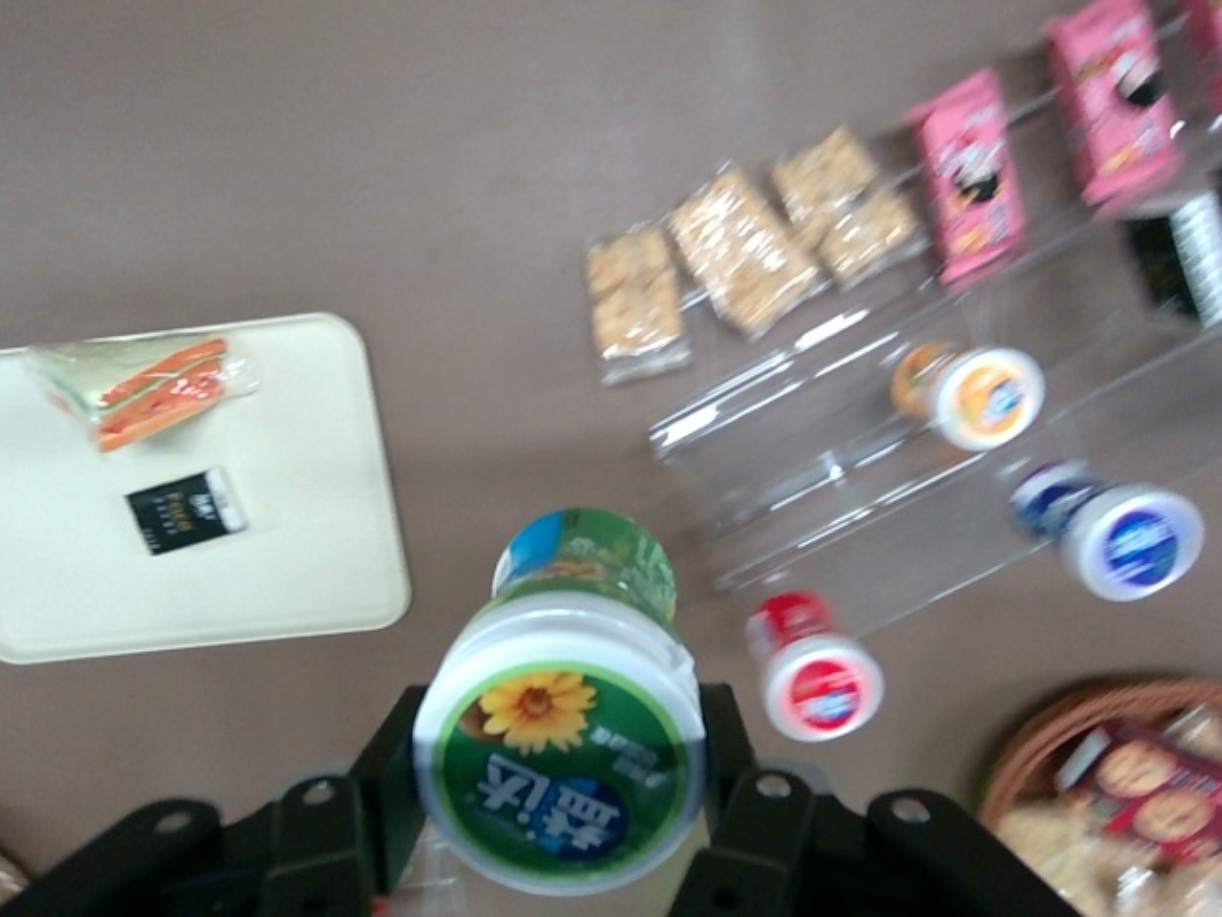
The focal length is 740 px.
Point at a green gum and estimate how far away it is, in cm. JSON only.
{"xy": [558, 755], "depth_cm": 12.9}
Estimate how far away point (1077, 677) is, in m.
0.638
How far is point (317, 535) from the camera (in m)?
0.620
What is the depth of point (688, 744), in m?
0.129
